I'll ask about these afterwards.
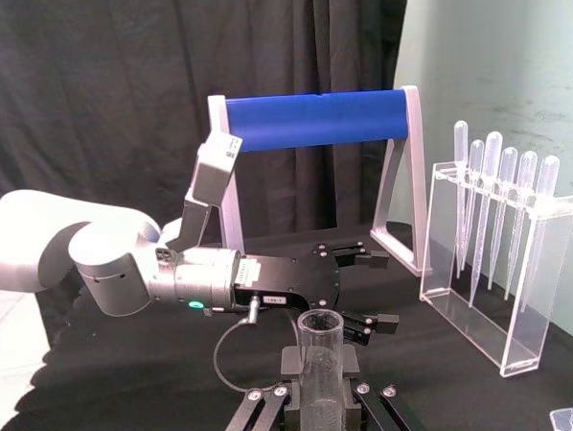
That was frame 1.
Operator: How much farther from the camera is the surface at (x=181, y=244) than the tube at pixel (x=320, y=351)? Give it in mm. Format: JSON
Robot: {"result_mm": 183}
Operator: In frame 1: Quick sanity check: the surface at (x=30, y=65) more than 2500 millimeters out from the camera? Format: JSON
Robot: {"result": false}
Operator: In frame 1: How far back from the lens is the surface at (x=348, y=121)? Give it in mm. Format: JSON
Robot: {"result_mm": 525}
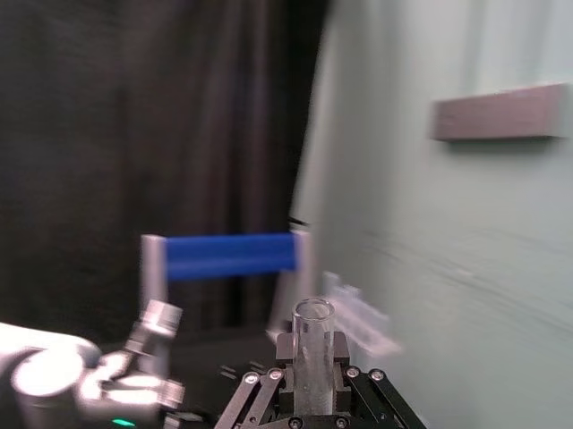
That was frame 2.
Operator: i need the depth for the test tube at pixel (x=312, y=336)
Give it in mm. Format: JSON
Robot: {"result_mm": 146}
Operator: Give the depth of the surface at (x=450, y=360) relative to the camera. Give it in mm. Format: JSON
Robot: {"result_mm": 726}
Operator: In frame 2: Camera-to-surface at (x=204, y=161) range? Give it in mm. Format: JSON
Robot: {"result_mm": 1083}
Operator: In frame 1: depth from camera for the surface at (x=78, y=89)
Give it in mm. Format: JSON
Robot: {"result_mm": 1050}
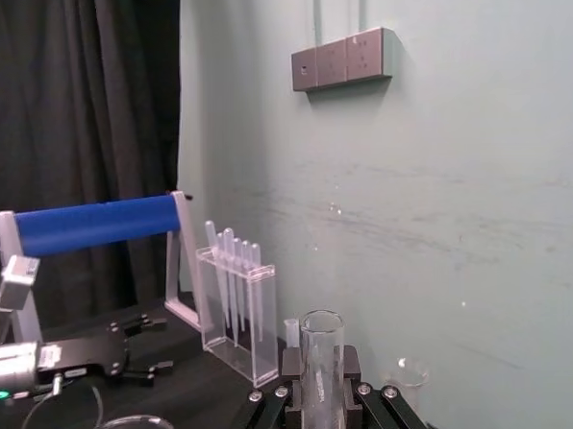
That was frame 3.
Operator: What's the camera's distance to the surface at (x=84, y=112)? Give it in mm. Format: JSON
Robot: {"result_mm": 1050}
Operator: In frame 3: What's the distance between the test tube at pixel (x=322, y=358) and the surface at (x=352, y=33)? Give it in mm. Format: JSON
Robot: {"result_mm": 811}
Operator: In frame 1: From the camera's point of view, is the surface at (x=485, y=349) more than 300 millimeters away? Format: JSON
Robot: {"result": true}
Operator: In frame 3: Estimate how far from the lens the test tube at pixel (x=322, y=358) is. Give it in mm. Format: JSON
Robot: {"result_mm": 145}
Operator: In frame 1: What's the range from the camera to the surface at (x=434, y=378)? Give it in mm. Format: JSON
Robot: {"result_mm": 381}
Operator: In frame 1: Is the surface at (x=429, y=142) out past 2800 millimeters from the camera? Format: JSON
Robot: {"result": false}
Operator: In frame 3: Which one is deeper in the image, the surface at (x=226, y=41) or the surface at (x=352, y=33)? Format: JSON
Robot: {"result": "surface at (x=226, y=41)"}
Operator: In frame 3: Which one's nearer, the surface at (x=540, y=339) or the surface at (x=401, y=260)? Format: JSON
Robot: {"result": "surface at (x=540, y=339)"}
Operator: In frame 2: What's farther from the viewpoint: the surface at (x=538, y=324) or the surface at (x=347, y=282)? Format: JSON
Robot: {"result": "surface at (x=347, y=282)"}
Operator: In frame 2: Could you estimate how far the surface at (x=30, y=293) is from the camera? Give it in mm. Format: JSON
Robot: {"result_mm": 1098}
